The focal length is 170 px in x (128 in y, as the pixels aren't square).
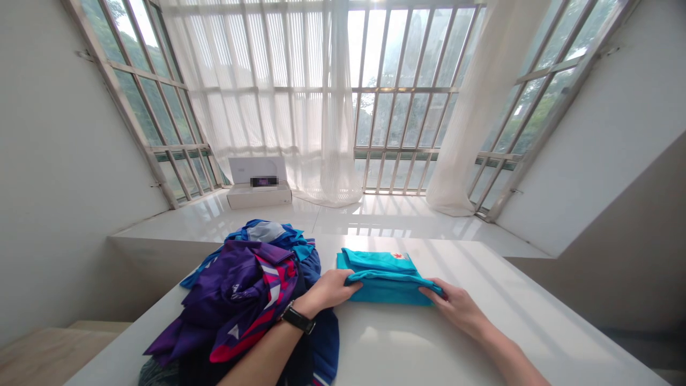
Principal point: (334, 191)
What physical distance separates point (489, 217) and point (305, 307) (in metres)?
1.048

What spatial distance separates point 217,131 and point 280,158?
1.469 ft

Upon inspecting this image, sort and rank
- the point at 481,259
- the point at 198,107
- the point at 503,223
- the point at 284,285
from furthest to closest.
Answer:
the point at 198,107 → the point at 503,223 → the point at 481,259 → the point at 284,285

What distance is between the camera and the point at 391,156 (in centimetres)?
112.3

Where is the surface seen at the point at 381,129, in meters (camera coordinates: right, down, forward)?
(0.312, -0.545, 1.095)

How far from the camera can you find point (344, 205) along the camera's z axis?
105.3cm

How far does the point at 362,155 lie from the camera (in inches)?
45.04

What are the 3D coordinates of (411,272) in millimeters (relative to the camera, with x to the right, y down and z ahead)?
(205, 278, 436)

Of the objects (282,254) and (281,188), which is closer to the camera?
(282,254)

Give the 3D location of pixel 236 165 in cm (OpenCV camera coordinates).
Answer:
(-64.4, -23.0, 109.7)

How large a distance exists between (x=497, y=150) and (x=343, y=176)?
0.828 meters

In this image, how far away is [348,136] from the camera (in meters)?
0.993

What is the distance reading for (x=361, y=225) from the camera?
4.782ft

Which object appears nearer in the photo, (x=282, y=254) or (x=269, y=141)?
(x=282, y=254)

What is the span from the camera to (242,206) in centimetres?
100.6

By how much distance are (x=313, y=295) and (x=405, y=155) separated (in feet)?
3.718

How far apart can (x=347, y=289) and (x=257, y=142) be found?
3.831ft

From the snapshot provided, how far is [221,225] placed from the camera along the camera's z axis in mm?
1494

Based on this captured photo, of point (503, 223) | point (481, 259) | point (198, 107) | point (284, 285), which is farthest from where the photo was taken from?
point (198, 107)

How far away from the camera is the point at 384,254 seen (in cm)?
48.7

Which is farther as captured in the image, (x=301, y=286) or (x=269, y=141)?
(x=269, y=141)

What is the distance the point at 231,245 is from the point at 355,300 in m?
0.334

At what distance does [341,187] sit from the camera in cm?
112.4
